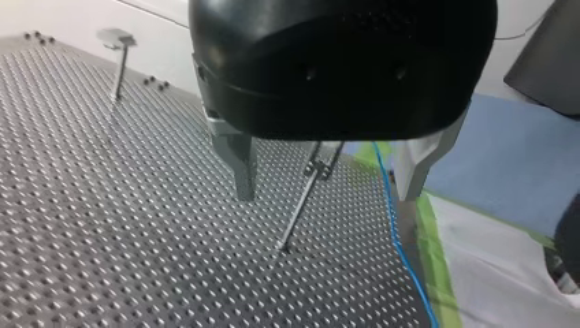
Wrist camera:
camera to the point at (494,201) longer than camera to the point at (186,58)? Answer: No.
camera to the point at (63,283) longer than camera to the point at (312,243)? Answer: No.
camera to the point at (107,183) longer than camera to the point at (549,286)? Answer: No.
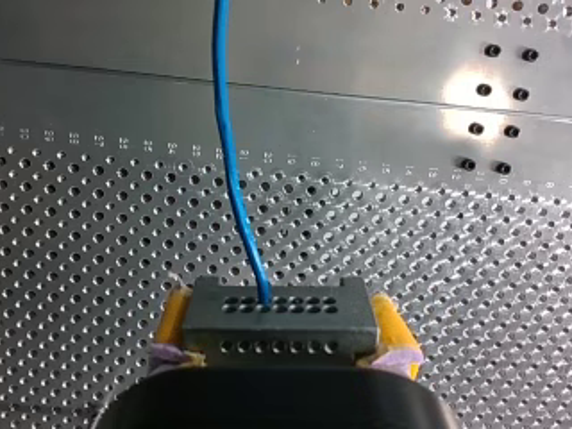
camera to the point at (83,86) longer than camera to the point at (538,397)? Answer: No.
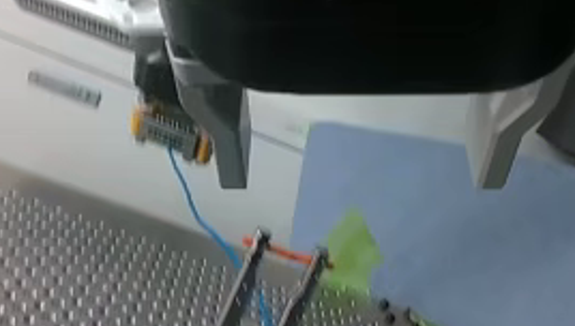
camera to the point at (71,206) longer than camera to the point at (226,211)? Answer: No.
